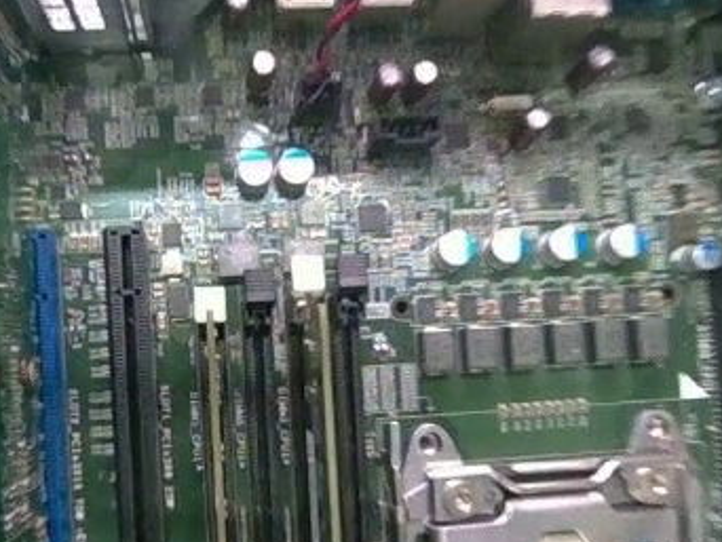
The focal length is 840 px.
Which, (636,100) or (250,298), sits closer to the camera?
(250,298)

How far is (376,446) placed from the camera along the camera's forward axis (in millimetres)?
195

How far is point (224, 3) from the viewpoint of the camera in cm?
19.7

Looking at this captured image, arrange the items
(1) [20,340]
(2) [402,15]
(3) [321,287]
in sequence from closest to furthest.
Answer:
(1) [20,340] → (3) [321,287] → (2) [402,15]

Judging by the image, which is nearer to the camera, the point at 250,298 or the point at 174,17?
the point at 250,298

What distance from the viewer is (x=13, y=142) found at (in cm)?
16.3

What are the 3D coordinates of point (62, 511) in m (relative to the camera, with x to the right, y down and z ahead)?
(-0.066, 0.053, 0.178)

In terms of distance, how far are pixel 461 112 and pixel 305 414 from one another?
0.08m

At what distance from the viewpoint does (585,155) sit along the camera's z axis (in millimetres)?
212

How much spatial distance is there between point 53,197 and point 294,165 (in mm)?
56

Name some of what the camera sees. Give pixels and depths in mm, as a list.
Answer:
- white end clips (307,275): 178 mm
- thin green circuit-board stick (328,467): 191 mm

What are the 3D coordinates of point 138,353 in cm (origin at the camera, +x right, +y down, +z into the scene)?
(-5.0, 1.9, 18.4)

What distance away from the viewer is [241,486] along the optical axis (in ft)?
0.61

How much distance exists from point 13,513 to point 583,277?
0.14 metres

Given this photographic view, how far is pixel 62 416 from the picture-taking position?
181mm

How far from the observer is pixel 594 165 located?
212mm

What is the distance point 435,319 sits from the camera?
0.20 meters

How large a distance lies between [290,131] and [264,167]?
0.048 ft
